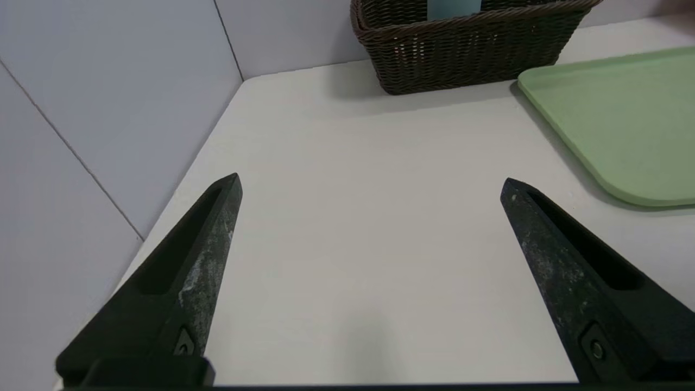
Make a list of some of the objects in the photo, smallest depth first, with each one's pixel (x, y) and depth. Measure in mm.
green tray: [630, 120]; 357 mm
brown wicker basket: [409, 53]; 435 mm

